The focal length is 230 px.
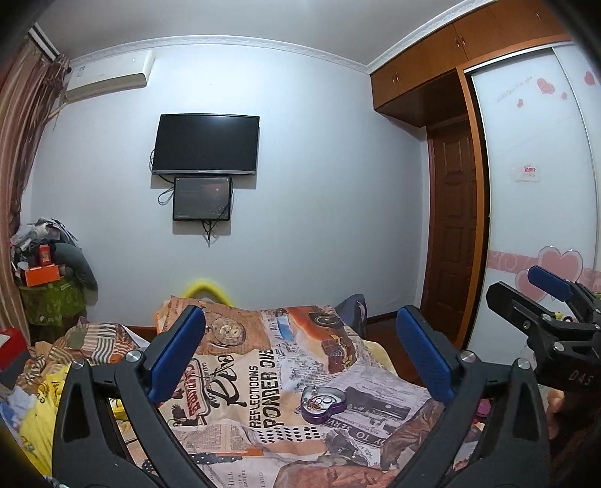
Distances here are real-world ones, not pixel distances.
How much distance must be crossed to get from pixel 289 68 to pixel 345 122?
26.74 inches

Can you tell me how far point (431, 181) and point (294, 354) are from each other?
2139 millimetres

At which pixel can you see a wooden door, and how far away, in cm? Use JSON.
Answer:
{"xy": [455, 240], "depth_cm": 176.6}

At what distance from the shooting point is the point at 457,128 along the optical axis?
5.245ft

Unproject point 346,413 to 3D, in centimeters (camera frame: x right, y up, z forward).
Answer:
(9.6, -36.2, 38.3)

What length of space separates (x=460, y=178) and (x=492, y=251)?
3.352 feet

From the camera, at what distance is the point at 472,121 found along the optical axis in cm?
92.9

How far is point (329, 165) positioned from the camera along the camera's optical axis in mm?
1737

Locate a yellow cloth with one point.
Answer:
[33, 424]

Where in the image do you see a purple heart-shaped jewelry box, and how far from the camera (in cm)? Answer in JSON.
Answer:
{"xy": [322, 404], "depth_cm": 40.2}

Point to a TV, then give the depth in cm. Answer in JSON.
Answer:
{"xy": [206, 144], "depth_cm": 134.8}

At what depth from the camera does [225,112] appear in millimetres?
1425

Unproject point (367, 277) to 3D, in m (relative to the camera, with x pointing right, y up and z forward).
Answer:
(0.580, -0.313, 1.964)

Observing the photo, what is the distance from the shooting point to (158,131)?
1.209 metres

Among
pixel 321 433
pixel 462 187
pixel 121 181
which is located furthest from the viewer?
pixel 462 187

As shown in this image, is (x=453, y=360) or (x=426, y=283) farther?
(x=426, y=283)

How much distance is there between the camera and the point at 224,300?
1.524 metres

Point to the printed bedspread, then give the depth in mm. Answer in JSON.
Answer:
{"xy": [262, 375], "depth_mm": 509}

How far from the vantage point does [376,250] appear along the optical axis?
1.970 meters

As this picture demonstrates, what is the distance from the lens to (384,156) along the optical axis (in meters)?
1.913

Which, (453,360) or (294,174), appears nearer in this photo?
(453,360)

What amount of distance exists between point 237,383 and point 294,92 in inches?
74.88
